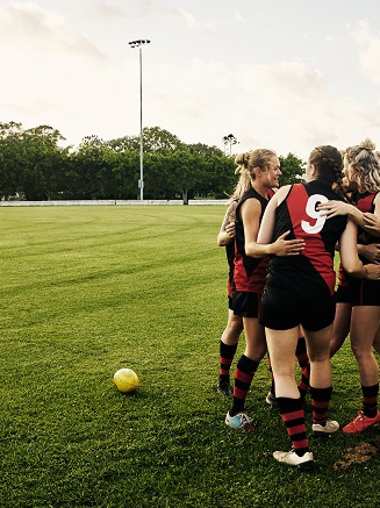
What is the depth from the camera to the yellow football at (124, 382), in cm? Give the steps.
Edges: (112, 380), (140, 380)
True span parallel to the image plane: about 27.3 cm
Span in the image = 140 - 112 = 28 px
Focal length: about 520 px
Distance from the camera = focal length * true span / span in the image = 520 * 27.3 / 28 = 507.0 cm
